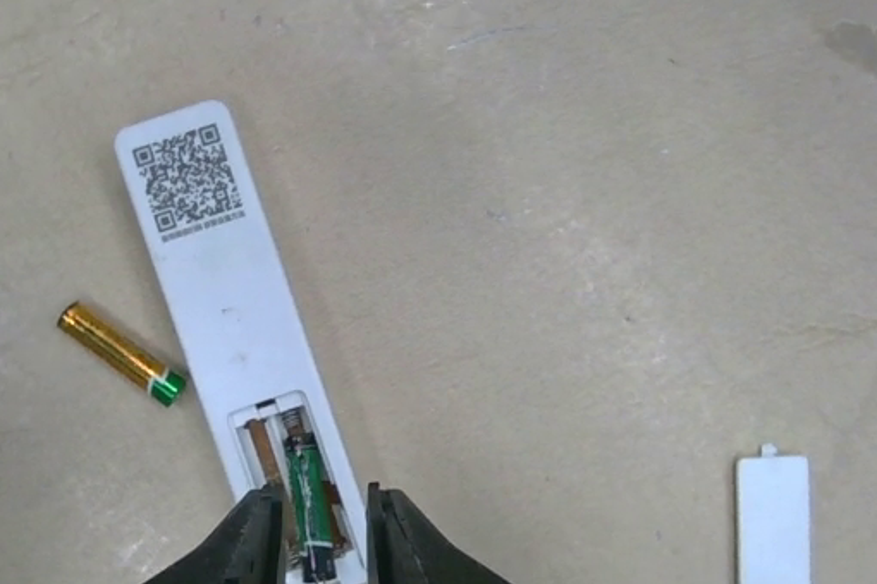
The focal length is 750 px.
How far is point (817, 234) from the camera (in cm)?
24.4
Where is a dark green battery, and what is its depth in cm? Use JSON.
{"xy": [312, 511], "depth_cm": 21.7}
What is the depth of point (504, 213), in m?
0.24
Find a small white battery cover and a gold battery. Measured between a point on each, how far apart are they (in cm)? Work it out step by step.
Small white battery cover: pixel (772, 524), depth ≈ 24.3 cm
Gold battery: pixel (119, 352), depth ≈ 22.7 cm
Offset in the image plane ≈ 21.7 cm
Depth offset = 24.3 - 22.7 = 1.6 cm
Total distance = √(offset in the image plane² + depth offset²) = √(21.7² + 1.6²) = 21.8 cm
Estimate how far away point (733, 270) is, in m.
0.24
